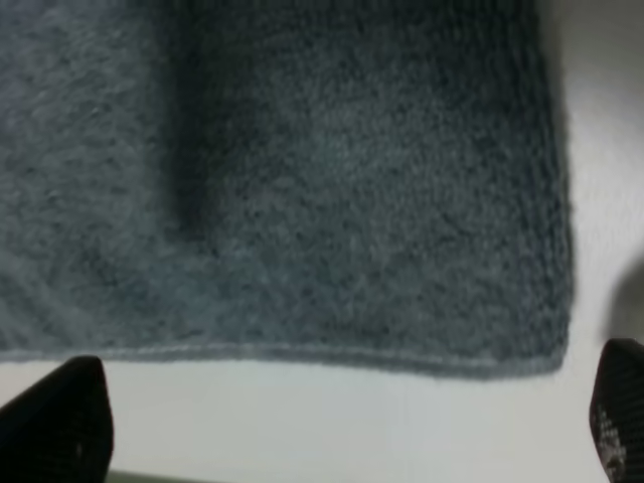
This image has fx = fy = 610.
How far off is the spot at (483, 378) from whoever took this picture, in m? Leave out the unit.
0.136
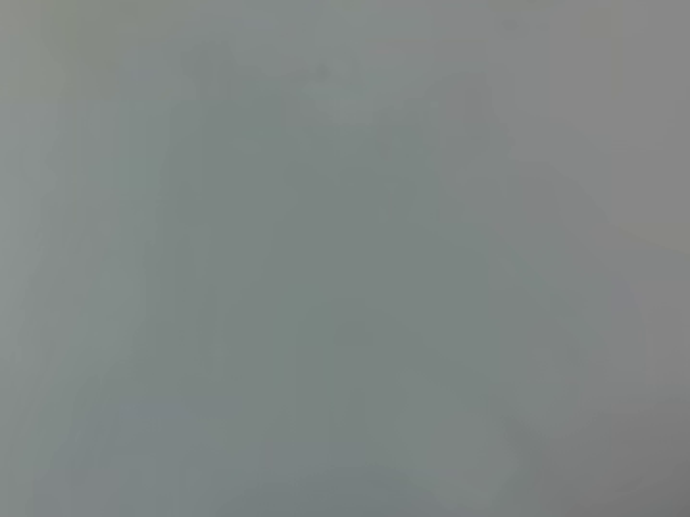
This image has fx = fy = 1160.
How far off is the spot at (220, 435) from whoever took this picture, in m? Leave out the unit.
0.304
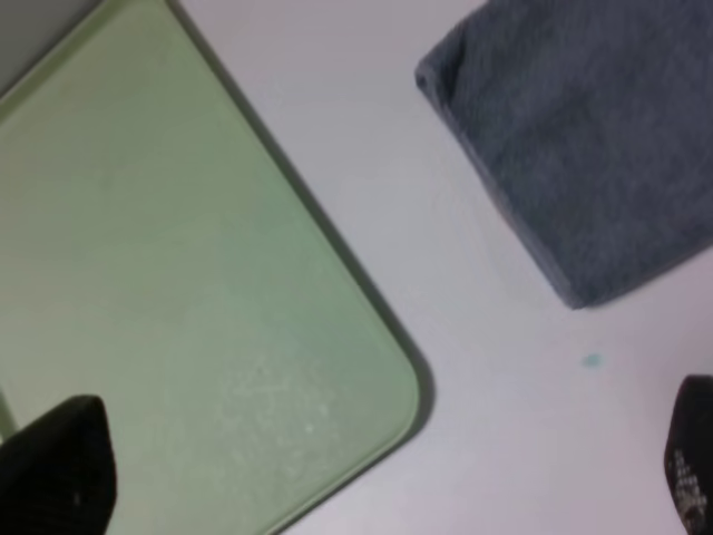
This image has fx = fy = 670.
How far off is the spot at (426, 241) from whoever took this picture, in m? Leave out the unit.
0.406
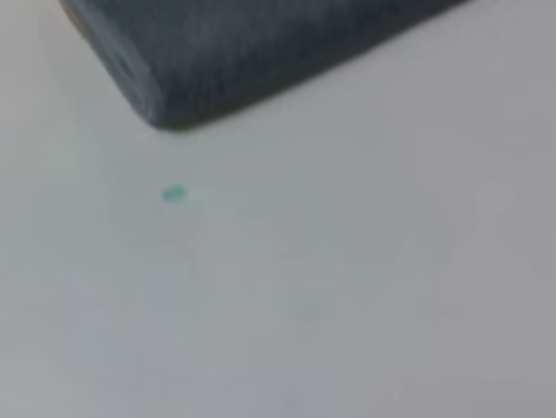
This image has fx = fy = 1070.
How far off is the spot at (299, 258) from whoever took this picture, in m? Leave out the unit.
0.408
